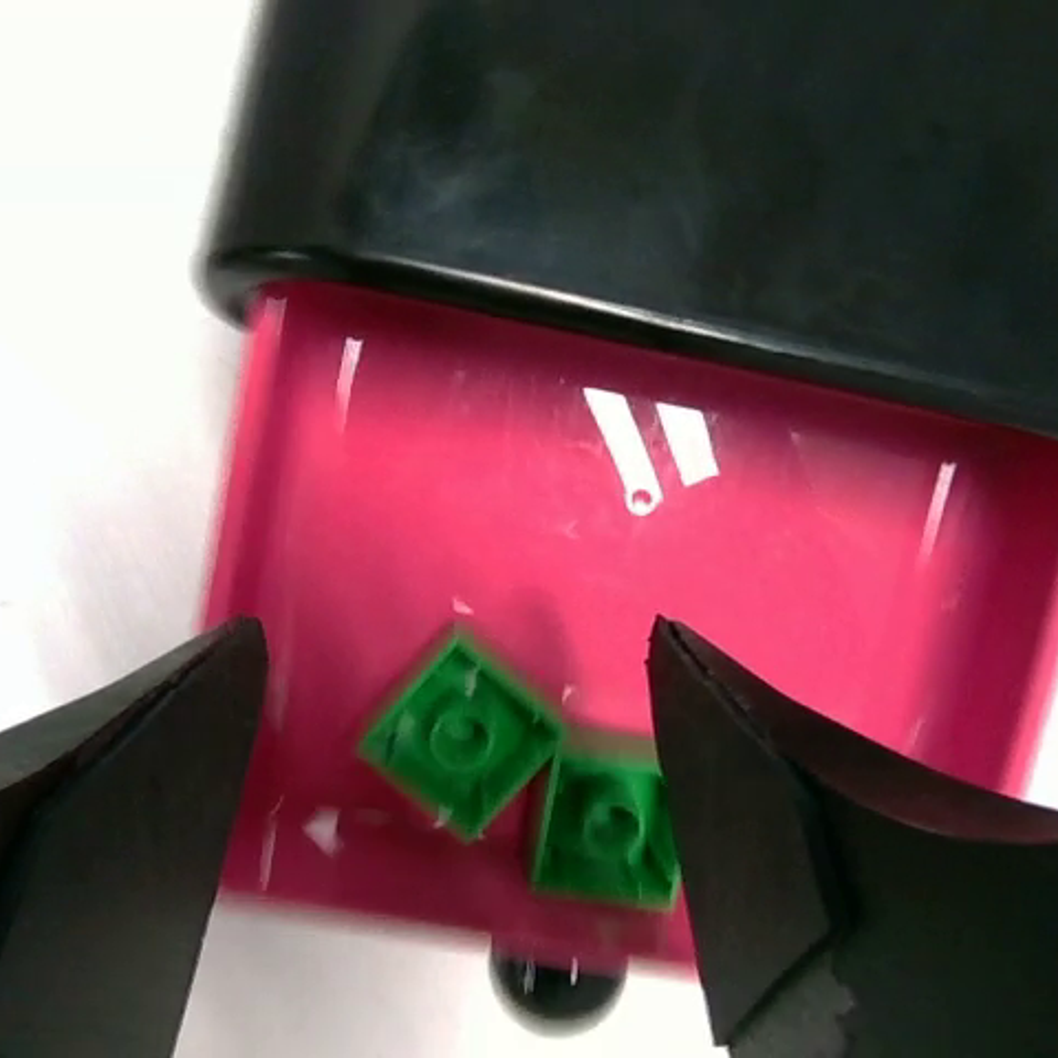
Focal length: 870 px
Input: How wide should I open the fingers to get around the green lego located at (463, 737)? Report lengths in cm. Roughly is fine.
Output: 3
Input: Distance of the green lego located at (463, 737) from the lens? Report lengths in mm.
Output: 186
